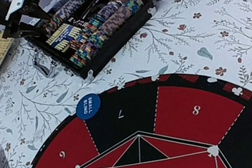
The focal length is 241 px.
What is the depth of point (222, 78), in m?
0.35
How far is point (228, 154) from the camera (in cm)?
29.3
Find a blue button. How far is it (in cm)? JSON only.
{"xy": [89, 106], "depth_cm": 39.4}
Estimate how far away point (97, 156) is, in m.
0.35
